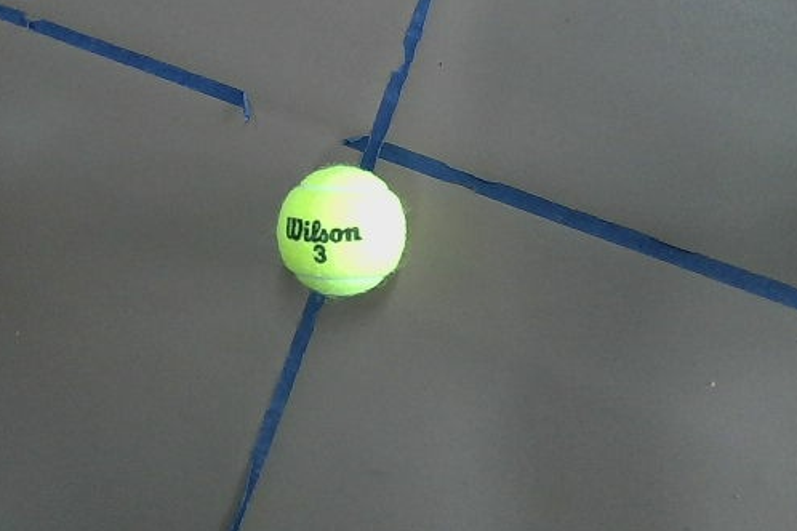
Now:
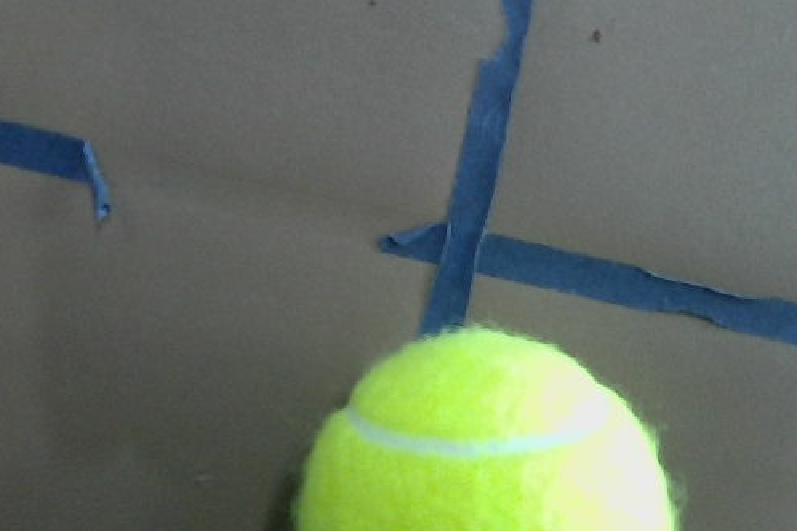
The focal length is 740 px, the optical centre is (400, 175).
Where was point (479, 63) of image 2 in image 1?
[391, 71]
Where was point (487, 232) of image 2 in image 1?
[384, 141]
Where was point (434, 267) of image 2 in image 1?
[362, 153]
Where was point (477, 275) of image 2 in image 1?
[379, 158]
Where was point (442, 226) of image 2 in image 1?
[367, 136]
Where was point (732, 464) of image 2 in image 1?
[472, 251]
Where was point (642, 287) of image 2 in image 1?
[444, 171]
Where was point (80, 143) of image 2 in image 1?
[242, 92]
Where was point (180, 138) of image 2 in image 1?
[276, 93]
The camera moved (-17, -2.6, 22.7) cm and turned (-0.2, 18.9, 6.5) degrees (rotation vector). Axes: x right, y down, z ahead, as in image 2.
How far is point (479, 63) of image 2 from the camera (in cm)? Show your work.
Same point in image 1: (391, 71)
Lens distortion: small
Without the rotation = (391, 71) rotated by (0.2, -18.9, -6.5) degrees = (124, 78)
Parallax in x = 124 - 479 = -355 px
Pixels from centre = 124 - 400 = -276 px
Depth = (focal length * move right - pixels from centre * move ahead) / parallax = (740 * (-17) - (-276) * 22.7) / (-355) = (-12580 - (-6265.2)) / (-355) = -6314.8 / (-355) = 17.8 cm
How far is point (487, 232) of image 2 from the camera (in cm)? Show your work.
Same point in image 1: (384, 141)
Lens distortion: small
Without the rotation = (384, 141) rotated by (0.2, -18.9, -6.5) degrees = (125, 153)
Parallax in x = 125 - 487 = -362 px
Pixels from centre = 125 - 400 = -275 px
Depth = (focal length * move right - pixels from centre * move ahead) / parallax = (740 * (-17) - (-275) * 22.7) / (-362) = (-12580 - (-6242.5)) / (-362) = -6337.5 / (-362) = 17.5 cm
